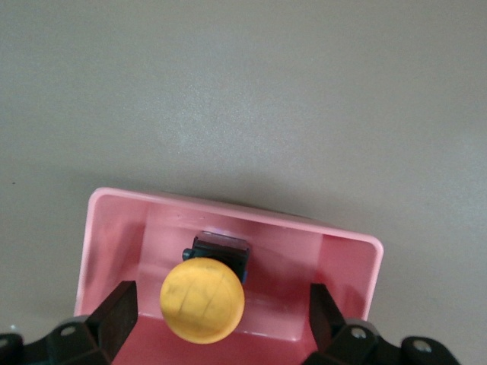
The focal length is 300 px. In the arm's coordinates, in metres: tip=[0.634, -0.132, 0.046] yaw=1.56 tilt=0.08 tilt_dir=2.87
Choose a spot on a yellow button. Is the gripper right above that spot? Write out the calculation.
Yellow button: at (202, 292)
Going straight down, the gripper lands at: (226, 290)
Gap right in the image ~ -0.009 m
Gap up in the image ~ 0.013 m
Image right, in the arm's axes = (cos(yaw), sin(yaw)) = (cos(1.56), sin(1.56)) = (0.011, 1.000)
Image up, in the arm's axes = (-sin(yaw), cos(yaw)) = (-1.000, 0.011)
Move = gap right * image right + gap up * image up = -0.009 * (0.011, 1.000) + 0.013 * (-1.000, 0.011) = (-0.013, -0.009) m
Target = tip + move = (0.634, -0.132) + (-0.013, -0.009) = (0.621, -0.141) m
Length of the move = sqrt((-0.013)**2 + (-0.009)**2) = 0.016 m
Lined up (within 0.02 m)? 0.016 < 0.02, so yes
